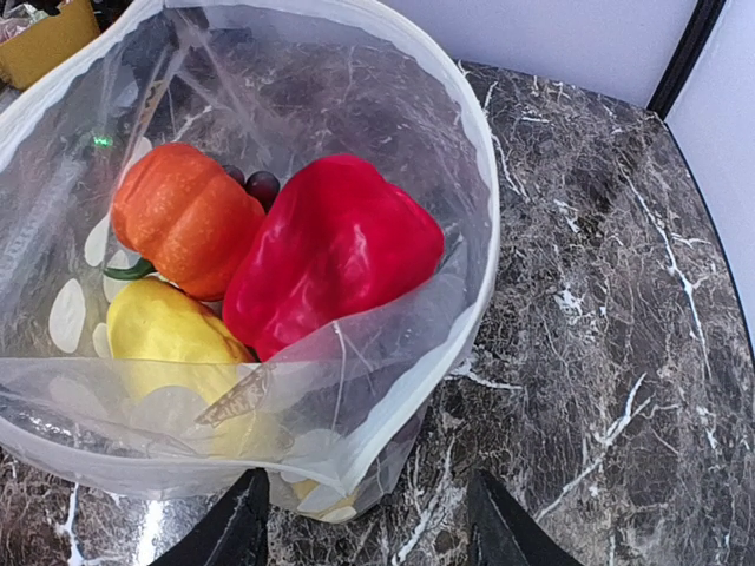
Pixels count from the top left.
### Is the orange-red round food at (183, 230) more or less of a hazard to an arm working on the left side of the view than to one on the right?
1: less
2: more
2: more

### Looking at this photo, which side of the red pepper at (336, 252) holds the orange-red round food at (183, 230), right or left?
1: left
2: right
1: left

